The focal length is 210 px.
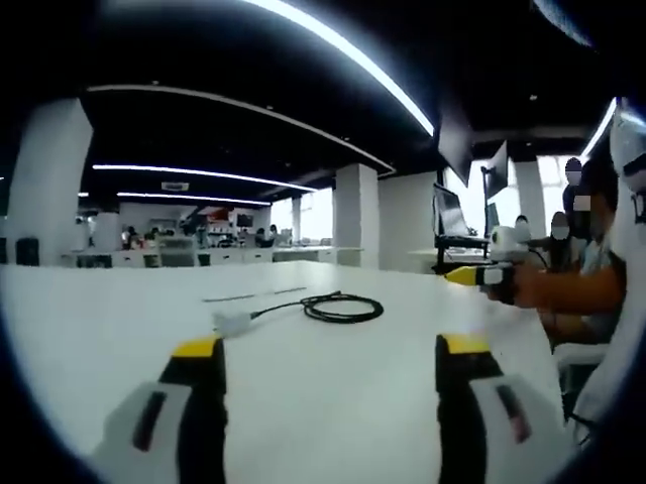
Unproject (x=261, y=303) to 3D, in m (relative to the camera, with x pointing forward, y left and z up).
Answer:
(0.436, 0.142, -0.135)

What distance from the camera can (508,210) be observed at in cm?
313.5

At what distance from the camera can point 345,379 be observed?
0.18 metres

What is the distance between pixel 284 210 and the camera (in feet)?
22.22

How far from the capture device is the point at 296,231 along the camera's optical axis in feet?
21.45

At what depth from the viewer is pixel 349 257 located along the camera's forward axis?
437.7 centimetres

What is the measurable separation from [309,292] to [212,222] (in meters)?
6.38

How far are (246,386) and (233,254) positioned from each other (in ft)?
8.29

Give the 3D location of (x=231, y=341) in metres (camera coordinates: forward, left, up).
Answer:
(0.245, 0.130, -0.136)

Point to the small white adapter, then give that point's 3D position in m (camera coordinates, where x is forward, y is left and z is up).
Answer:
(231, 322), at (0.260, 0.133, -0.113)

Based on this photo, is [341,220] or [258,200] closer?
[341,220]

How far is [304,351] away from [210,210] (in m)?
6.71

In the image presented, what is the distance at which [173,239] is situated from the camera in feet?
5.41

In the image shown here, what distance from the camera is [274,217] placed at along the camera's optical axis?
6.84 metres

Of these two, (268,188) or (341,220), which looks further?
(268,188)

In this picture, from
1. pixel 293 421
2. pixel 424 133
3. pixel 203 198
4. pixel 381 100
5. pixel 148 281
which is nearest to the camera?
pixel 293 421

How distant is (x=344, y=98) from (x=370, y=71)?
3.472 ft

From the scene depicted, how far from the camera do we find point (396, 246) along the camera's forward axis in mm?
5357
